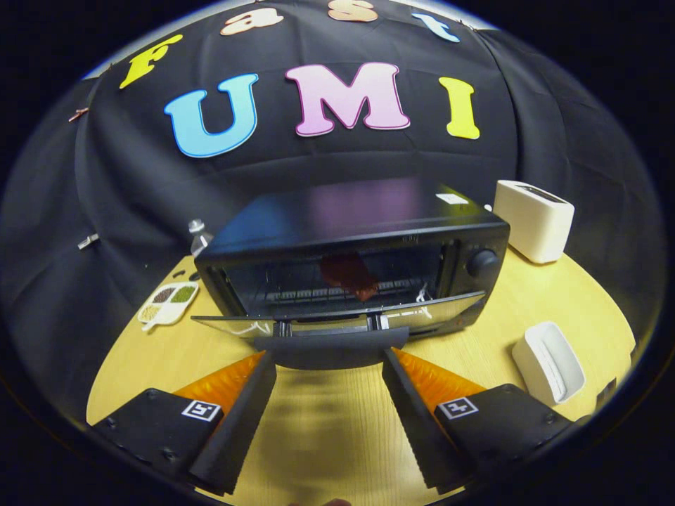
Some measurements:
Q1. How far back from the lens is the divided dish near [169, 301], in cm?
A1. ~39.9 centimeters

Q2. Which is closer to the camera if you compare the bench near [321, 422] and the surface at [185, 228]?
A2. the bench near [321, 422]

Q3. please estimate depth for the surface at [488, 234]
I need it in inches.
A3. ~7.2 inches

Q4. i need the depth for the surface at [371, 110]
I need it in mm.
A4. ~602 millimeters

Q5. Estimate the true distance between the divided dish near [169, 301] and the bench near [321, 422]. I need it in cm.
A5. ~42.7 centimeters

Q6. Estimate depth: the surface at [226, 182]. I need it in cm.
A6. ~66.6 centimeters

